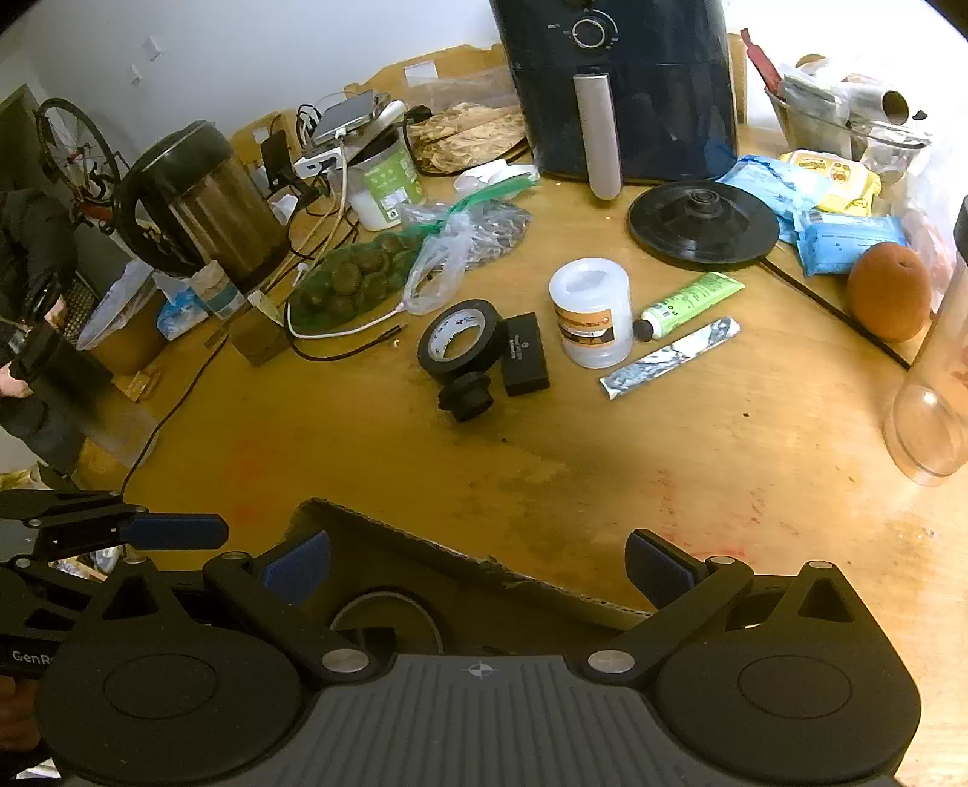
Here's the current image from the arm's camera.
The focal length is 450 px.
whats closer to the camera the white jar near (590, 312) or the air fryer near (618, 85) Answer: From the camera's viewpoint, the closer of the white jar near (590, 312) and the air fryer near (618, 85) is the white jar.
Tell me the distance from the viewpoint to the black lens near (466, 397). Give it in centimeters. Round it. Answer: The depth of the black lens near (466, 397) is 31 cm.
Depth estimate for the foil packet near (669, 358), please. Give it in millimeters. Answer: The foil packet near (669, 358) sits 301 mm from the camera.
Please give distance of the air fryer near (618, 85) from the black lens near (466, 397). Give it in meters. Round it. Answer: Straight-line distance, the air fryer near (618, 85) to the black lens near (466, 397): 0.35 m.
